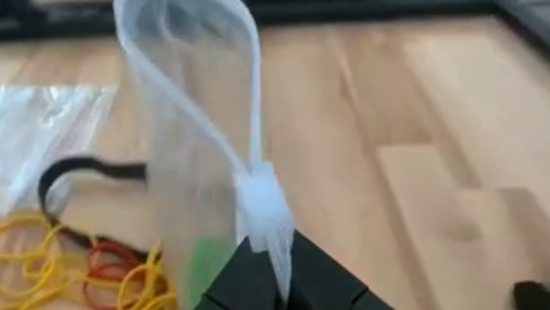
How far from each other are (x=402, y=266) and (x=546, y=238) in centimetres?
9.0

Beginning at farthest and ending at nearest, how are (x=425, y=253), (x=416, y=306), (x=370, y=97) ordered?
1. (x=370, y=97)
2. (x=425, y=253)
3. (x=416, y=306)

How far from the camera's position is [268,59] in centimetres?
49.3

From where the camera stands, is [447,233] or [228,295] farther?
[447,233]

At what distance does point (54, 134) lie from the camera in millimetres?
387

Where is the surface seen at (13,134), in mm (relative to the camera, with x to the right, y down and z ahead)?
(-213, -16, 386)

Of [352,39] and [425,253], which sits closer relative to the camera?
[425,253]

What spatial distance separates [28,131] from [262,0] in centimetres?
31.2

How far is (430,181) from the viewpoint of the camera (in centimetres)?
34.8

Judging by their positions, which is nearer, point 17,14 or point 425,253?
point 425,253

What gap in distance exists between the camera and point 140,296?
25.9 centimetres

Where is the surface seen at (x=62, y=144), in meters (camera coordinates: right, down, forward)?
(-0.167, -0.009, 0.377)

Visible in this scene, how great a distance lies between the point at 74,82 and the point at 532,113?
395mm

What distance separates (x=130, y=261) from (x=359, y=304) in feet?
0.76

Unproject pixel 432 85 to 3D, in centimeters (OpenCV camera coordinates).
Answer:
(13.5, -6.0, 45.2)

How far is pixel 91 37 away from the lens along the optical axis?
539 millimetres

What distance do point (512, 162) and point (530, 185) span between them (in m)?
0.03

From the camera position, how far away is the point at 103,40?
1.746 ft

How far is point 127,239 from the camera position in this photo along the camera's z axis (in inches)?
11.75

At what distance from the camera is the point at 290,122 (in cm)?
40.5

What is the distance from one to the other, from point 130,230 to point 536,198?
25.9 cm

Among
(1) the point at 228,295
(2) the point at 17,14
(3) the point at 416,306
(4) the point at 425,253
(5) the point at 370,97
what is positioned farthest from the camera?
(2) the point at 17,14

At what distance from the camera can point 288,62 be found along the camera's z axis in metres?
0.49
